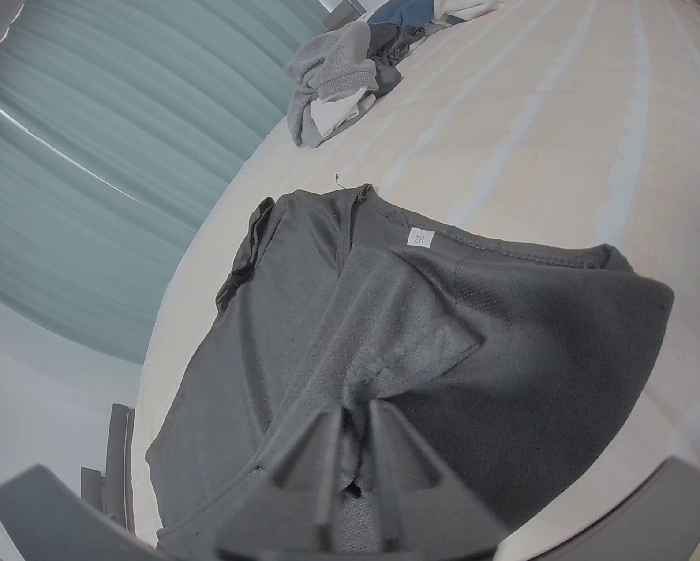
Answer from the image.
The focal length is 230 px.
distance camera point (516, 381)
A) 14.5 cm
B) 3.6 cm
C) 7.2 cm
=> C
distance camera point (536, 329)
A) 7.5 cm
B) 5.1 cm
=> A
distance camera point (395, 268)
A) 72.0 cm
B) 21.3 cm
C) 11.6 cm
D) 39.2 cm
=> C
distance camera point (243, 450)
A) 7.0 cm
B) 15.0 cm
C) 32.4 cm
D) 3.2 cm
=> B
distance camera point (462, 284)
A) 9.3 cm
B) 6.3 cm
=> A
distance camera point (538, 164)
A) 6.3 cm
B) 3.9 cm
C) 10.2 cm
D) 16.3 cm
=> C
